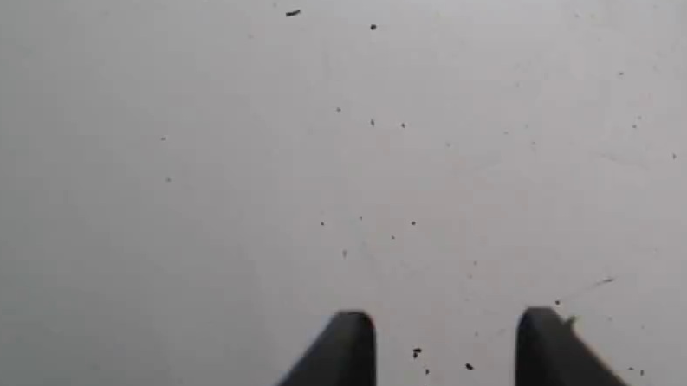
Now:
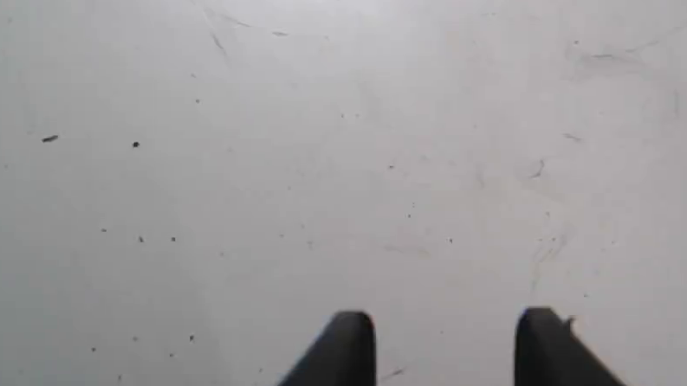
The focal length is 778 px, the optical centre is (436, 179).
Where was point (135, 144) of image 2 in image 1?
[372, 26]
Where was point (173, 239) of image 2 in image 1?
[402, 125]
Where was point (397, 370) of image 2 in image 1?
[607, 279]
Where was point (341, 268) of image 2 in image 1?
[561, 172]
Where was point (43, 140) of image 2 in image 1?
[286, 14]
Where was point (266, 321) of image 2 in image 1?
[485, 216]
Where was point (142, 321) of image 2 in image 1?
[369, 202]
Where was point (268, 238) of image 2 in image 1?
[493, 134]
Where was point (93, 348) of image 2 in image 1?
[323, 222]
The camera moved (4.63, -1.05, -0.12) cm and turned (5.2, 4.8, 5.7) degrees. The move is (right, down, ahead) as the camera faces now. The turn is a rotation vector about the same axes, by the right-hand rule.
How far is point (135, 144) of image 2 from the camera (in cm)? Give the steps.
In image 1: (372, 26)
Lens distortion: small
Corrected for the turn = (372, 26) rotated by (-5.2, -4.8, -5.7) degrees = (296, 107)
Parallax in x = 296 − 135 = 161 px
Pixels from centre = 296 − 436 = -140 px
Depth = (focal length × move right − pixels from centre × move ahead) ÷ parallax = (778 × 4.63 − (-140) × (-0.12)) ÷ 161 = (3602.14 − 16.8) ÷ 161 = 3585.34 ÷ 161 = 22.3 cm
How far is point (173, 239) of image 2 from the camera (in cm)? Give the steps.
In image 1: (402, 125)
Lens distortion: small
Corrected for the turn = (402, 125) rotated by (-5.2, -4.8, -5.7) degrees = (335, 202)
Parallax in x = 335 − 173 = 162 px
Pixels from centre = 335 − 436 = -101 px
Depth = (focal length × move right − pixels from centre × move ahead) ÷ parallax = (778 × 4.63 − (-101) × (-0.12)) ÷ 162 = (3602.14 − 12.12) ÷ 162 = 3590.02 ÷ 162 = 22.2 cm
